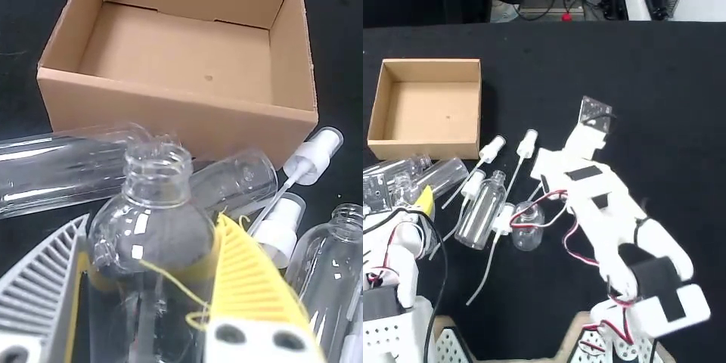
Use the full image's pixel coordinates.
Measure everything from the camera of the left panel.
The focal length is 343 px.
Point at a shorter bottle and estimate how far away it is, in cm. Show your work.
Location: (234, 178)
Edges: (224, 158), (245, 214)
Apparent size = √((245 - 224)² + (214 - 158)²) = 60 px
Physical size ≈ 3.4 cm
Depth = focal length · physical size / apparent size = 343 · 3.4 / 60 = 19.4 cm
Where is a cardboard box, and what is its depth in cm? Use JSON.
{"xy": [173, 113], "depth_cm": 19.4}
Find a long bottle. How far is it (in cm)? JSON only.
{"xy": [53, 170], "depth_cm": 18.2}
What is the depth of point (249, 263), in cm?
10.3
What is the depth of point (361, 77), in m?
0.300
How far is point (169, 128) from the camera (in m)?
0.204
